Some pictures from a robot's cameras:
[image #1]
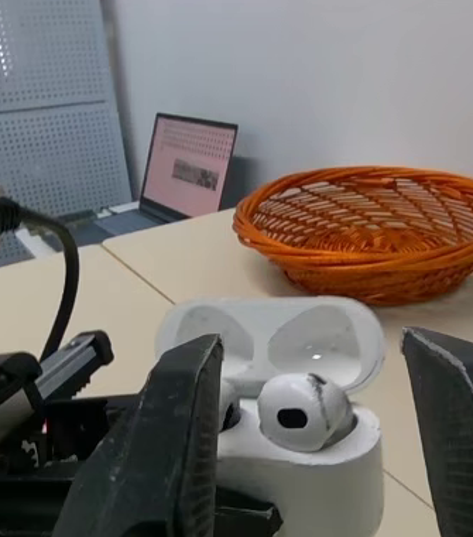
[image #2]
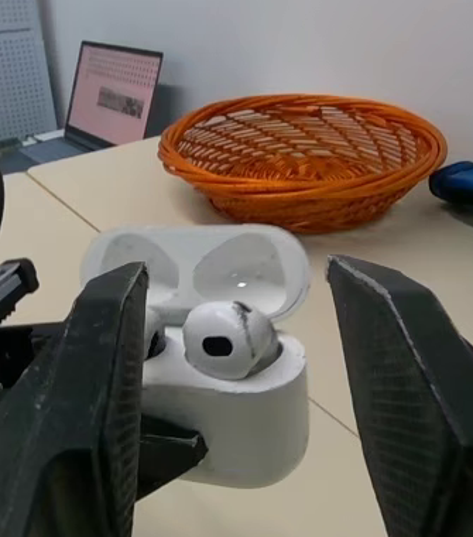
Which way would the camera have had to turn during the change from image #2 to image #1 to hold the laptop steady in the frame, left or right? Right.
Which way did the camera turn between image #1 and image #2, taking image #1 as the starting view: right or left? Right.
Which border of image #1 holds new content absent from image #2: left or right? Left.
